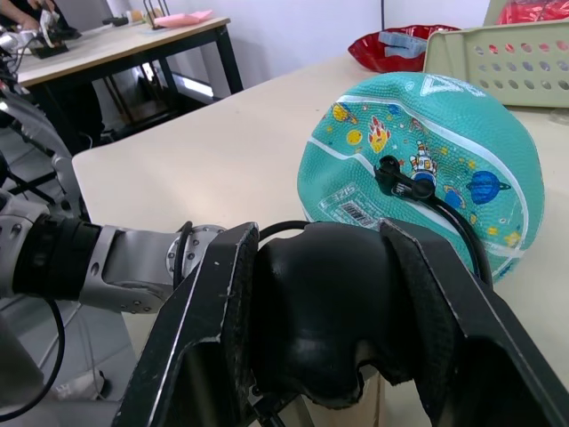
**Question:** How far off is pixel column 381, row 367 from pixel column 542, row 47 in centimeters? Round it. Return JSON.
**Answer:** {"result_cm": 50}

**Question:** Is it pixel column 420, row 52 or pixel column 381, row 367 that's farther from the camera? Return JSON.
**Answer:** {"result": "pixel column 420, row 52"}

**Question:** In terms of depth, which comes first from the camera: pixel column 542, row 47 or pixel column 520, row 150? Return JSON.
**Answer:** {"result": "pixel column 520, row 150"}

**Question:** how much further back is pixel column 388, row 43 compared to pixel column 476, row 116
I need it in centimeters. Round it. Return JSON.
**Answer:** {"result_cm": 53}

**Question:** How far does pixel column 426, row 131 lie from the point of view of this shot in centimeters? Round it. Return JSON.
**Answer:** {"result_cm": 22}

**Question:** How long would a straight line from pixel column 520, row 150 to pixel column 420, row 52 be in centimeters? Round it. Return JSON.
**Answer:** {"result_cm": 51}

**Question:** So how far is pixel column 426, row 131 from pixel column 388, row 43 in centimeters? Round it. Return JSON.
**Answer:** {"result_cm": 62}

